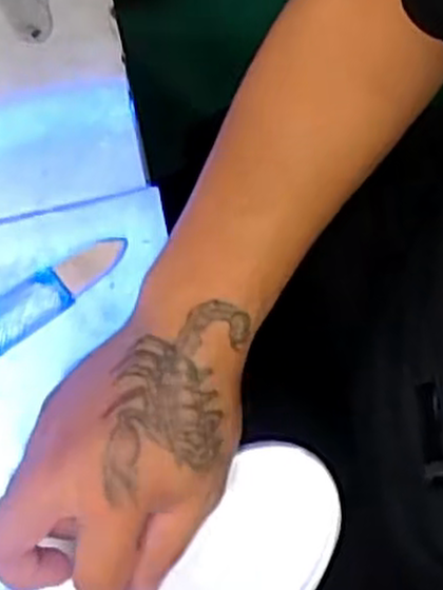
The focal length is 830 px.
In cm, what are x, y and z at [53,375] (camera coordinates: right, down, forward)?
(-9.2, 4.3, 47.0)

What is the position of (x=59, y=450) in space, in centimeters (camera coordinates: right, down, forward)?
(-7.1, 6.7, 38.3)

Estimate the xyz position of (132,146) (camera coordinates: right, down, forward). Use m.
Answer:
(-0.055, -0.091, 0.500)

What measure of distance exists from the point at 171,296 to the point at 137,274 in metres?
0.087

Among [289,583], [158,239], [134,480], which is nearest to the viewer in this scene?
[134,480]

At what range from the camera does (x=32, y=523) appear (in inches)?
15.07

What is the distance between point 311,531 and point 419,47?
0.799 feet

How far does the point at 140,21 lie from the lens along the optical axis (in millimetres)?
1206

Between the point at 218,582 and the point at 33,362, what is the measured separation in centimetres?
14.9

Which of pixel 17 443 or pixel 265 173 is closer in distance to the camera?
pixel 265 173

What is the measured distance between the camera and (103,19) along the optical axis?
0.507 meters

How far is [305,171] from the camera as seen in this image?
384 millimetres

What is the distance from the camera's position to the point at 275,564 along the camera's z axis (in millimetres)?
436

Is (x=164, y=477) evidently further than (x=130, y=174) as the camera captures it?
No

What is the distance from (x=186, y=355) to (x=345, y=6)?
177 mm

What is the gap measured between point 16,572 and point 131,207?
7.83 inches

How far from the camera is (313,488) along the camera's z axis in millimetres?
434

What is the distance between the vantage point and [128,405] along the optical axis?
1.248 ft

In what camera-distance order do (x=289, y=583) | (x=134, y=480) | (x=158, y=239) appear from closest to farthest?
(x=134, y=480)
(x=289, y=583)
(x=158, y=239)

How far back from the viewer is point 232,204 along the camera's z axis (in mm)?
391

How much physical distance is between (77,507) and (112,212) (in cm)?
17.4

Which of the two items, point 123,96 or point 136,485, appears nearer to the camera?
point 136,485

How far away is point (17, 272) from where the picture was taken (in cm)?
48.2
